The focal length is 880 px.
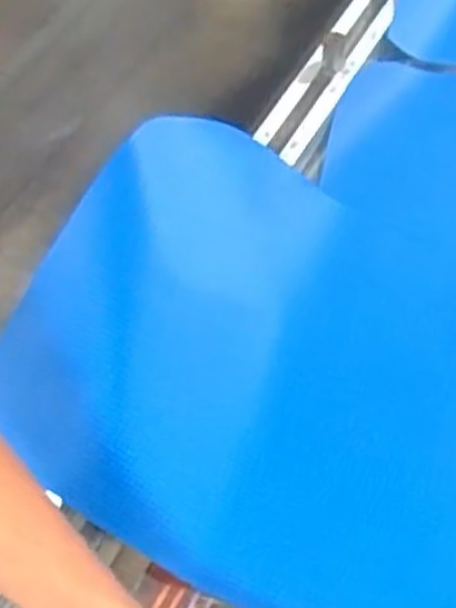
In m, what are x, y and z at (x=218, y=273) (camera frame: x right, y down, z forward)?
(-0.007, -0.025, 0.732)

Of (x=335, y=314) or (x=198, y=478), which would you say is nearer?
(x=198, y=478)

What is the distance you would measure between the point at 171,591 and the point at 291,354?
208 millimetres

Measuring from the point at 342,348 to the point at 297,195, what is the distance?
159mm

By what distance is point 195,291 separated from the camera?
0.722 m

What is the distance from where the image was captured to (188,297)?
719mm

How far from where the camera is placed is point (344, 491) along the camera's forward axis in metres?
0.659

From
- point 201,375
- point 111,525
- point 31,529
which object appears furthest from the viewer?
point 201,375

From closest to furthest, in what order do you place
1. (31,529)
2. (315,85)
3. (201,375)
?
(31,529), (201,375), (315,85)

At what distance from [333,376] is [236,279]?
0.114m

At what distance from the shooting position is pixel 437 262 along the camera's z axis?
768 millimetres

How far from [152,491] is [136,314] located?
143 millimetres

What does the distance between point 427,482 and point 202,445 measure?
0.174 meters

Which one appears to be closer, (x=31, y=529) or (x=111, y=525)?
(x=31, y=529)

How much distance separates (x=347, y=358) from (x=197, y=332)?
0.407 ft

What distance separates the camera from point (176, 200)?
0.752m

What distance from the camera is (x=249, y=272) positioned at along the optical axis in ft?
2.423

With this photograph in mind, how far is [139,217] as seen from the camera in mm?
735

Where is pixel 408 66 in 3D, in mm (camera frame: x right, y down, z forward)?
(192, -253, 928)

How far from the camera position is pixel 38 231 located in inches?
76.29

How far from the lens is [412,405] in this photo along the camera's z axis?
0.691 metres

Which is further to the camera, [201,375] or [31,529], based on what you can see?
[201,375]

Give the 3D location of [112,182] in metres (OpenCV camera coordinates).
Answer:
(-0.094, -0.099, 0.742)
